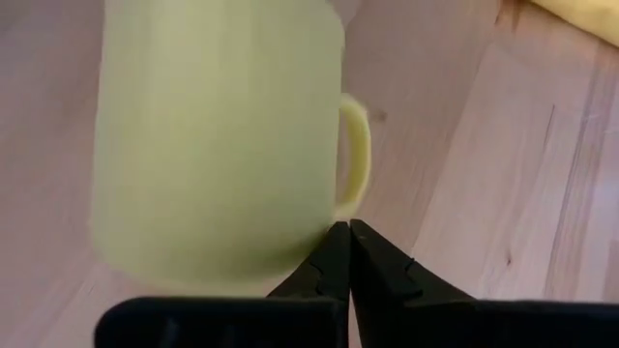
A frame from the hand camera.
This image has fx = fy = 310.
**Question:** Can you see whether pixel (518, 223) or pixel (25, 214) is farther from the camera?
(A) pixel (25, 214) (B) pixel (518, 223)
**Answer:** (B)

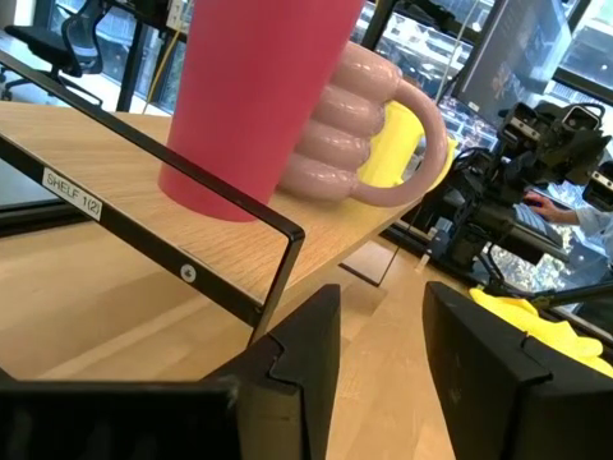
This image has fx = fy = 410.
**Question:** Can you see whether pixel (359, 317) or pixel (355, 372) is farther from the camera?
(A) pixel (355, 372) (B) pixel (359, 317)
**Answer:** (B)

